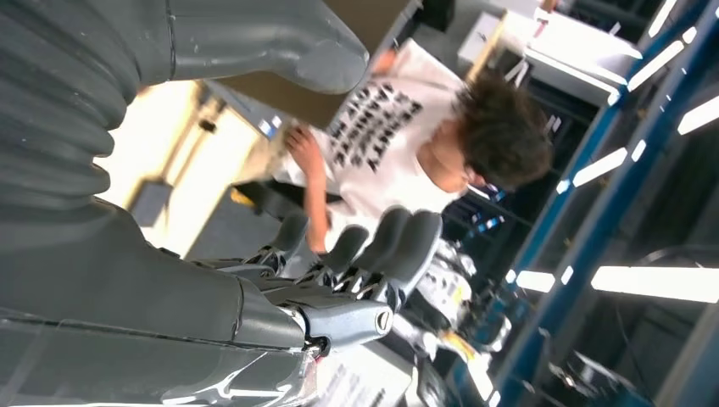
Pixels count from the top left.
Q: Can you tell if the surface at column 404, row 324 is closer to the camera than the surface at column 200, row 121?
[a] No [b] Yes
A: [a]
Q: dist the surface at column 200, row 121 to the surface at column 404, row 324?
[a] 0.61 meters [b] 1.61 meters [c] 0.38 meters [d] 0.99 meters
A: [b]
